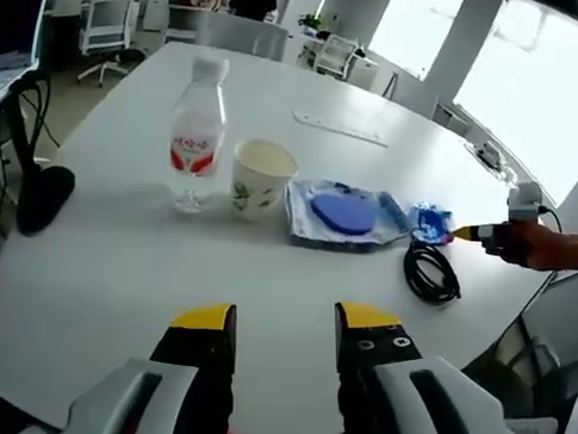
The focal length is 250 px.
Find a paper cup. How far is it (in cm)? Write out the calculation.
Location: (250, 199)
Endpoints: (260, 217), (268, 141)
Apparent size = sqrt((268 - 260)^2 + (217 - 141)^2) = 76 px
Actual size: about 9.0 cm
Distance = focal length * actual size / apparent size = 250 * 9.0 / 76 = 29.6 cm
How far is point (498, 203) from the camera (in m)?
0.770
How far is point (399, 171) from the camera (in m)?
0.569
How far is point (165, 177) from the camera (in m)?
0.307
